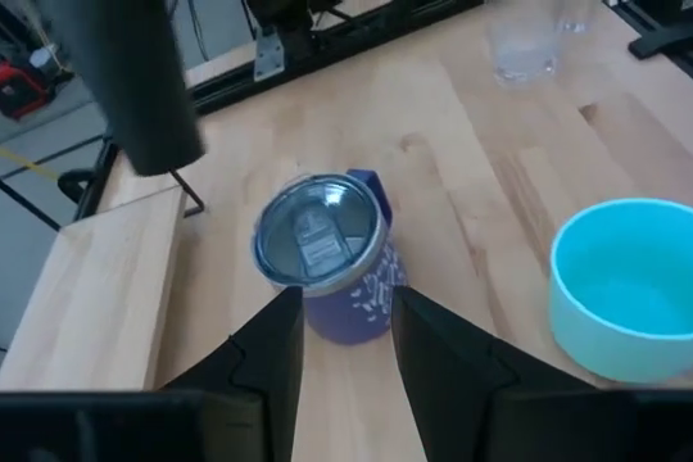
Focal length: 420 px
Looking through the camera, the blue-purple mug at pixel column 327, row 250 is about 0.289 m away.
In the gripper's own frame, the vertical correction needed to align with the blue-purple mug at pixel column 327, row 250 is 0.053 m down.
